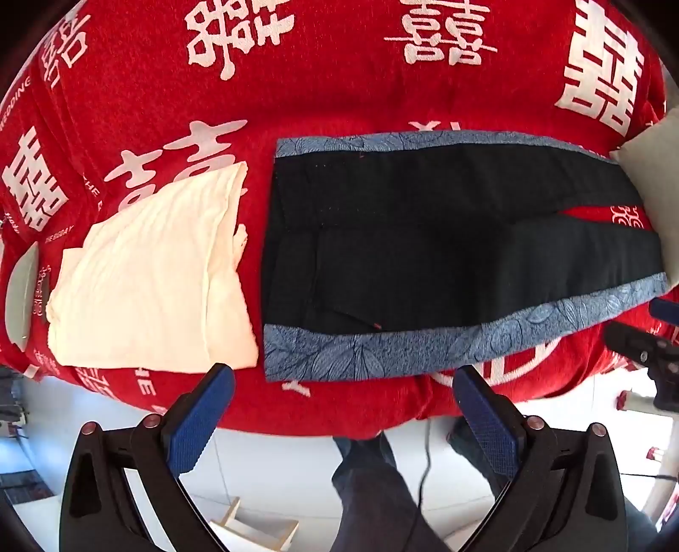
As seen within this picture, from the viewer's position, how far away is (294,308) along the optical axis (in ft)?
0.947

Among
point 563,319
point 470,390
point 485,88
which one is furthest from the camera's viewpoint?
point 485,88

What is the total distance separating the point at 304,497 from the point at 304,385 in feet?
2.490

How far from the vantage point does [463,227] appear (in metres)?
0.287

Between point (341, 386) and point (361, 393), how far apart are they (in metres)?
0.026

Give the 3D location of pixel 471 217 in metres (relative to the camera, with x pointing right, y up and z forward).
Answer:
(0.169, 0.095, 0.303)

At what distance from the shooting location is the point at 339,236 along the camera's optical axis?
1.011 feet

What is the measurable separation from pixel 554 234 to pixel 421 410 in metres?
0.298

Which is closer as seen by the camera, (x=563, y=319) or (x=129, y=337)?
(x=563, y=319)

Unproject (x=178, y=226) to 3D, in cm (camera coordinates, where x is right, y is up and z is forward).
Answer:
(-25.5, 9.9, 34.2)

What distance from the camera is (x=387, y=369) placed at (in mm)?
271

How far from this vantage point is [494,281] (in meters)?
0.254

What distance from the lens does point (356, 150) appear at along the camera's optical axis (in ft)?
1.184

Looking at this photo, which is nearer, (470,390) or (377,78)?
(470,390)

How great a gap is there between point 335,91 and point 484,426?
476mm

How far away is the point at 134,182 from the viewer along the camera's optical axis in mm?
419

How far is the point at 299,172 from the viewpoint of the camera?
0.346 m
